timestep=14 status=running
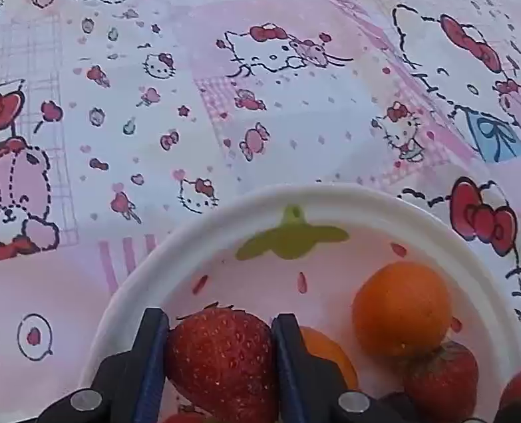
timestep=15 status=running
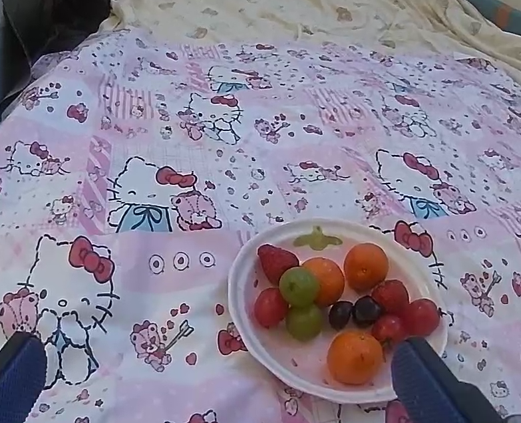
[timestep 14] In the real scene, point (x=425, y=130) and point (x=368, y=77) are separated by 0.049 m, point to point.
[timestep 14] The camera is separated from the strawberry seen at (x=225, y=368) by 0.101 m.
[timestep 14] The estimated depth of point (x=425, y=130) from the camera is 0.204 m.
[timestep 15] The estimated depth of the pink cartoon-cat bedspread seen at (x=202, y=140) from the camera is 0.517 m.
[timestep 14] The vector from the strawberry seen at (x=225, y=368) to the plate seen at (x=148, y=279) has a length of 0.058 m.
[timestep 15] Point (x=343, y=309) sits 0.340 m from the camera.
